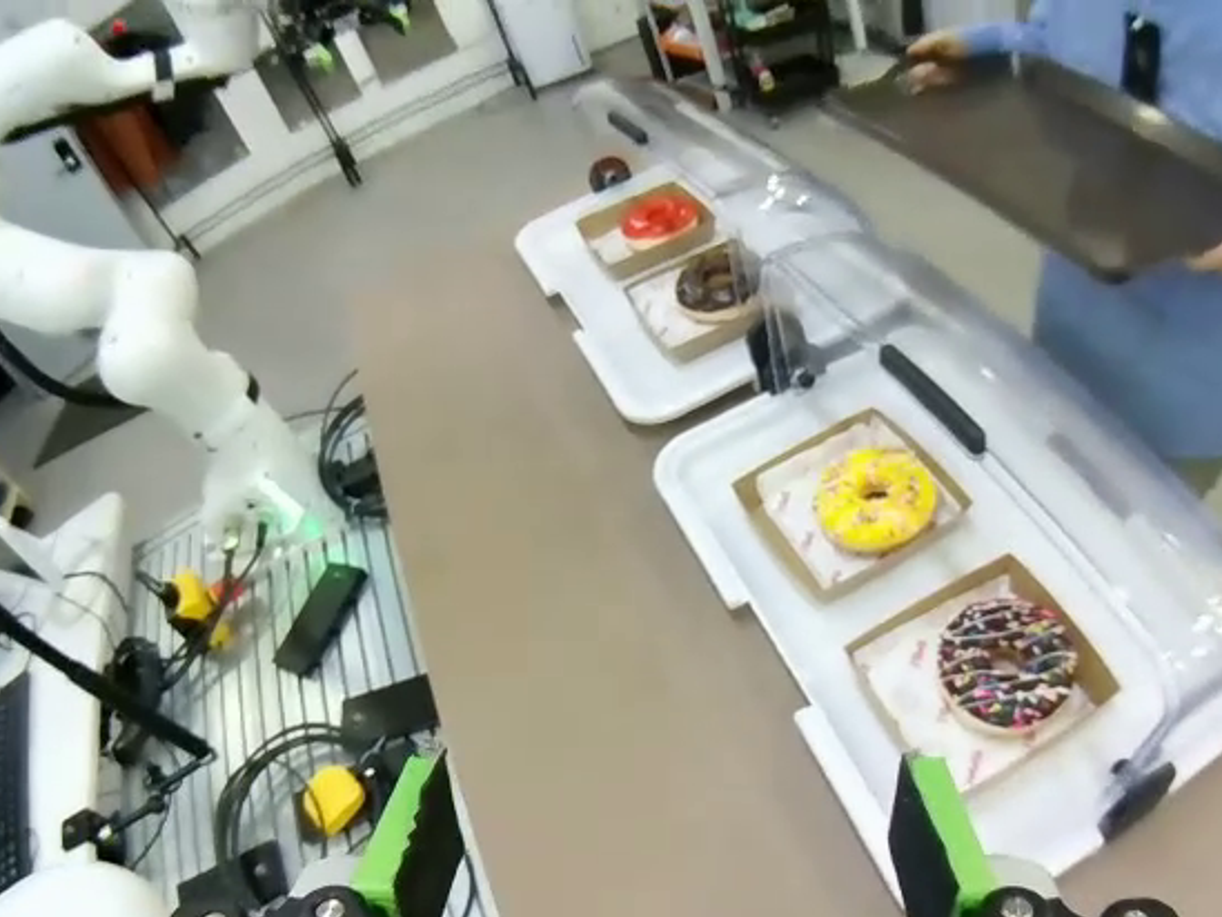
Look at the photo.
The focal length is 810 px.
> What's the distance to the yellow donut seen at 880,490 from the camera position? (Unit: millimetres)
610 mm
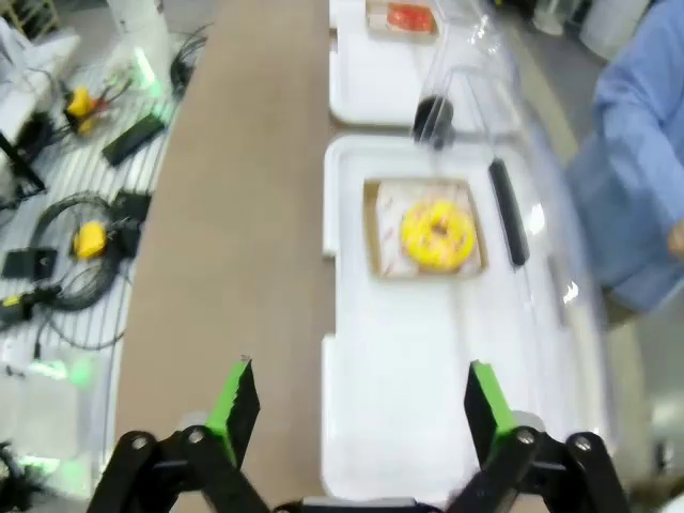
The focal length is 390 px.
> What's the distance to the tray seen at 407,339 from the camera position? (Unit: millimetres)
430 mm
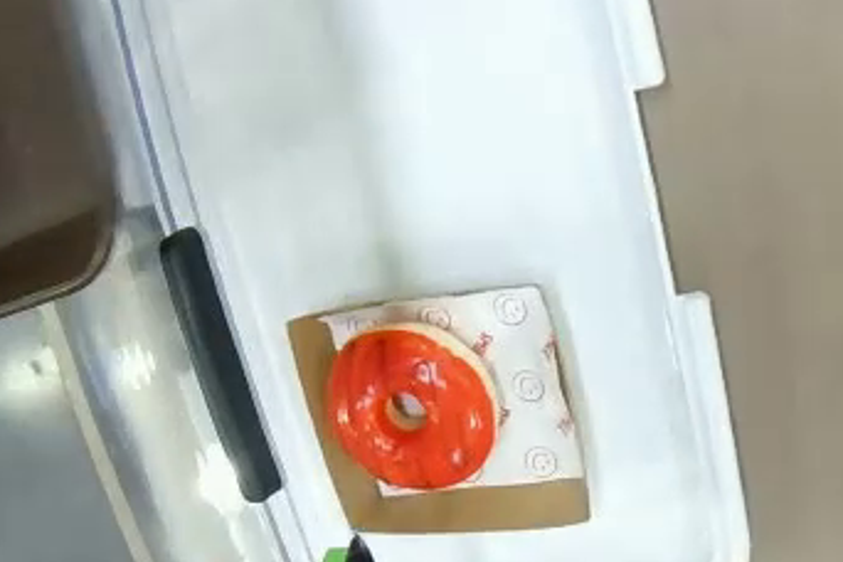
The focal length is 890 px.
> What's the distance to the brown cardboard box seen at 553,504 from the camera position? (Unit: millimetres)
451 mm
